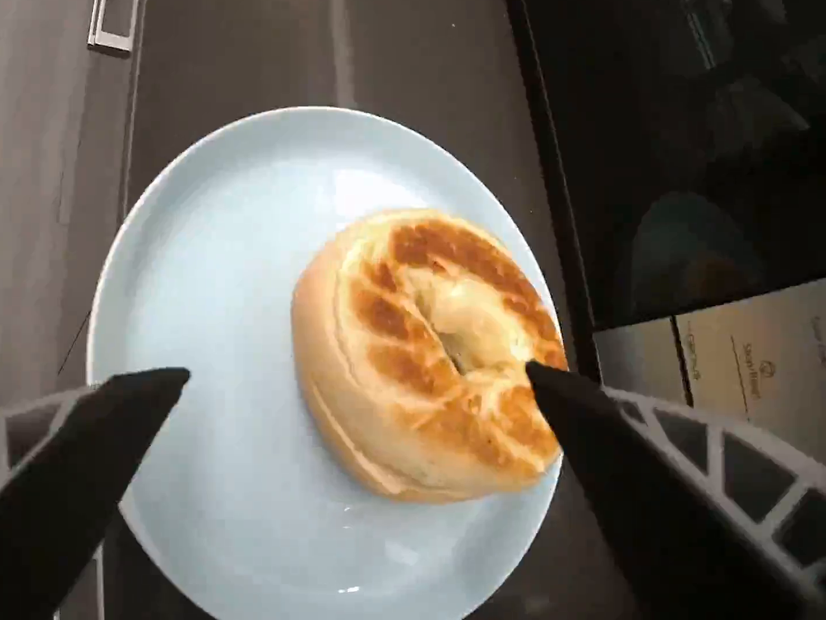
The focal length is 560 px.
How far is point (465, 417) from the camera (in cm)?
17.1
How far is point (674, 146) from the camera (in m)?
0.229
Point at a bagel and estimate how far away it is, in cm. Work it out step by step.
Pixel: (417, 323)
Edge pixels: (401, 210), (457, 500)
Span in the image = √((457 − 401)² + (500 − 210)²) = 295 px
Real span ≈ 9.7 cm
Distance from the camera = focal length × real span / span in the image = 560 × 9.7 / 295 = 18.4 cm
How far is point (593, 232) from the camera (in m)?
0.260
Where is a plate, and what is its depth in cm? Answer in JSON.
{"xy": [243, 506], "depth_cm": 16.5}
